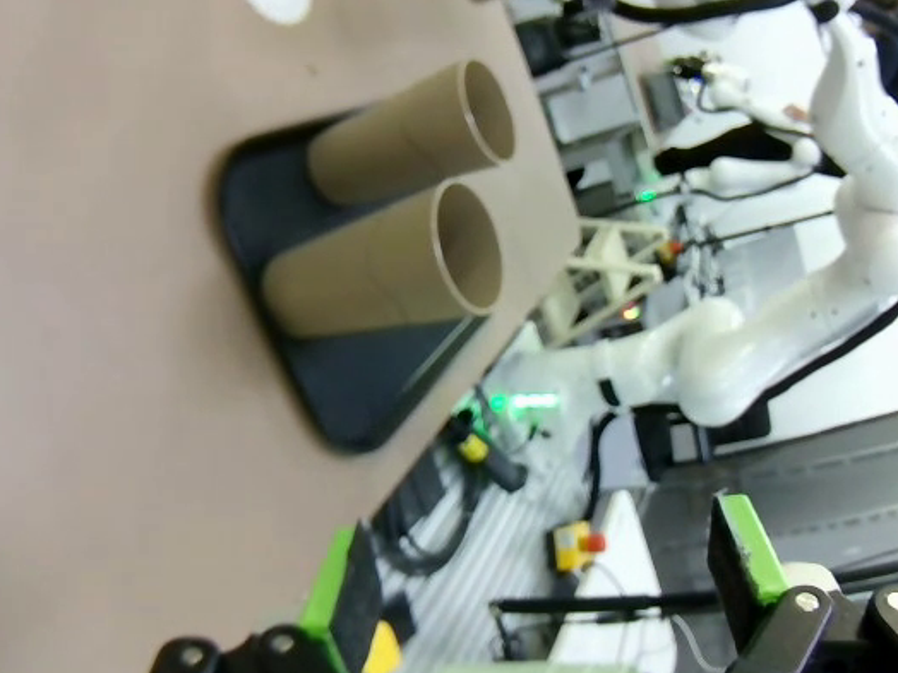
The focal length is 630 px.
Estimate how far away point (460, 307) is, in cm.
36.6
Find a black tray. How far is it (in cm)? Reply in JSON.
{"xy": [360, 382], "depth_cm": 50.9}
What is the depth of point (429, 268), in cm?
35.3
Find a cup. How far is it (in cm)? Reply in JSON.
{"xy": [444, 129], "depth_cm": 42.6}
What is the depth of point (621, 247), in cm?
221.5
